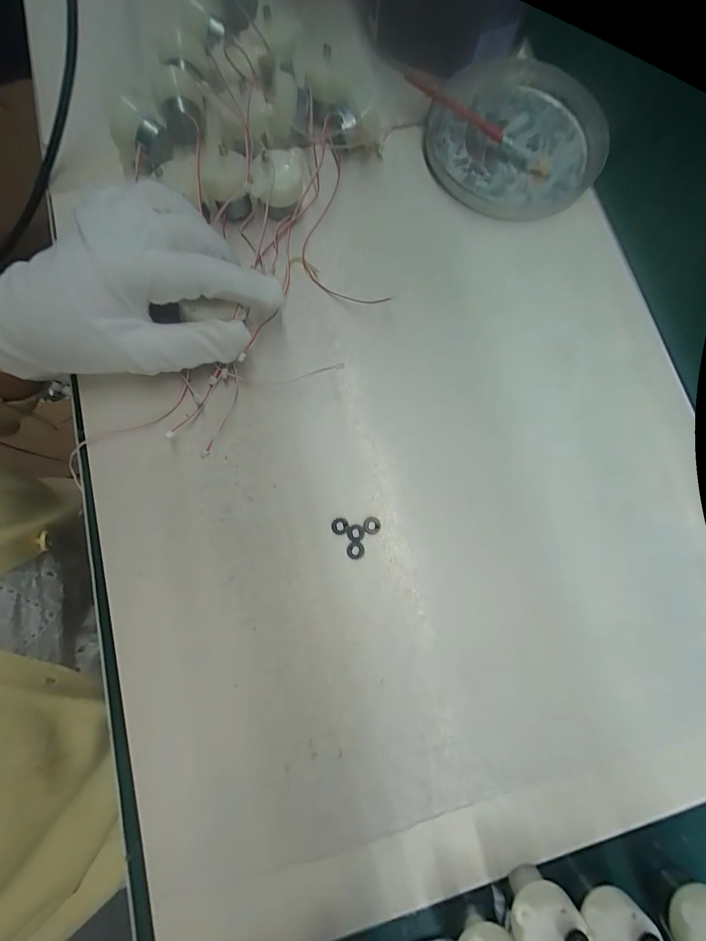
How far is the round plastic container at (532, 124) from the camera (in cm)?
26.3
